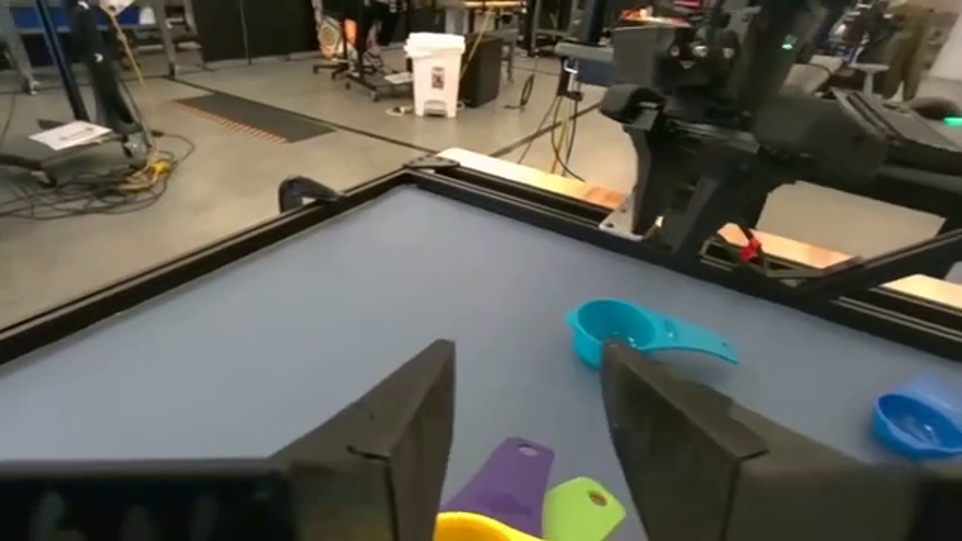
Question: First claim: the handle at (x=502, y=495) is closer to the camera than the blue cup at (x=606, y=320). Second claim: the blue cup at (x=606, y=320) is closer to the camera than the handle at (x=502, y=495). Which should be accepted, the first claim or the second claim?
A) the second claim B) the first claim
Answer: B

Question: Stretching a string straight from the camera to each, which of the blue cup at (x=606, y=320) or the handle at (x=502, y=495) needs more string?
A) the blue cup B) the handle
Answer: A

